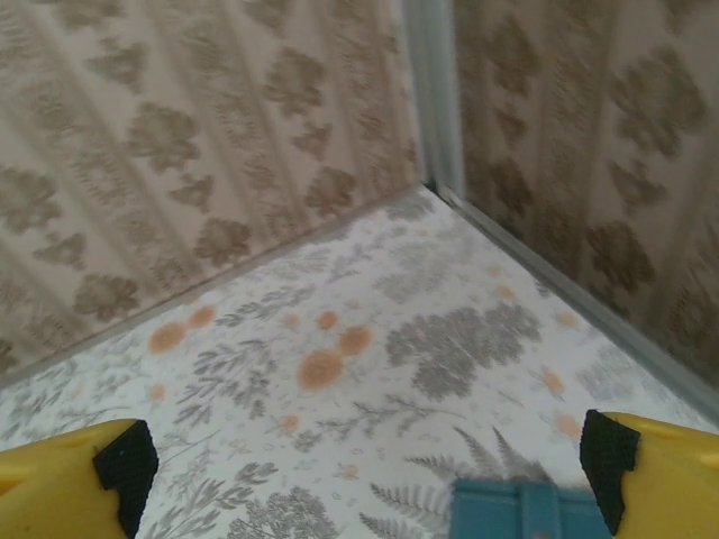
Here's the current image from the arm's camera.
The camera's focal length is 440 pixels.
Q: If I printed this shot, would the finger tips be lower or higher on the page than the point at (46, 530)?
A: higher
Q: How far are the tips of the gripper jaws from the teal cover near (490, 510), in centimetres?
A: roughly 22.3 centimetres
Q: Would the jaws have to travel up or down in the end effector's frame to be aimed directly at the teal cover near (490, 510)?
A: down
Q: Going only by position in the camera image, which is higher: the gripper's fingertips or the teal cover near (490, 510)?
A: the gripper's fingertips
